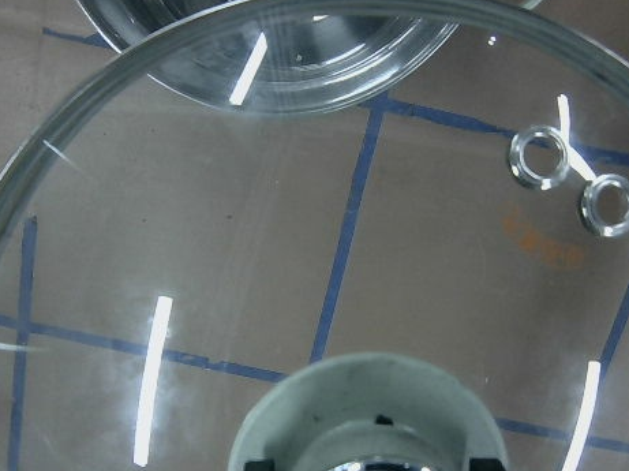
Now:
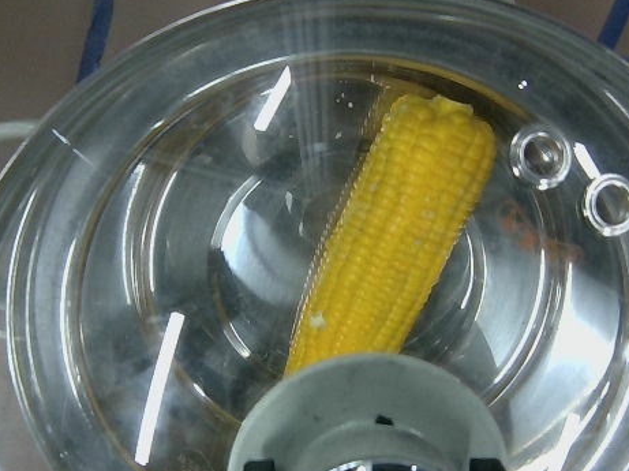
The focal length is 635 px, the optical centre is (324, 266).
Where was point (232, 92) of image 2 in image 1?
out of view
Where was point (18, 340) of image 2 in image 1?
out of view
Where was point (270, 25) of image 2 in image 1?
out of view
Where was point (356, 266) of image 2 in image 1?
out of view
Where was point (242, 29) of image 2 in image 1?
out of view
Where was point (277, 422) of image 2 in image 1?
moved
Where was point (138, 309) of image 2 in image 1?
out of view
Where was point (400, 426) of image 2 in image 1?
moved
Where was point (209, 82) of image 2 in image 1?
out of view
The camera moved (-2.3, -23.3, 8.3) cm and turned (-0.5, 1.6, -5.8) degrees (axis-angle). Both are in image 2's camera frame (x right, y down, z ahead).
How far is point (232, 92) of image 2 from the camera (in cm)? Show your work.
Match in image 1: out of view, so can't triangulate
Depth by eye ≈ 20.7 cm
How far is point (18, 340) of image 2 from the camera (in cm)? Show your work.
Match in image 1: out of view, so can't triangulate
Depth by eye ≈ 20.2 cm
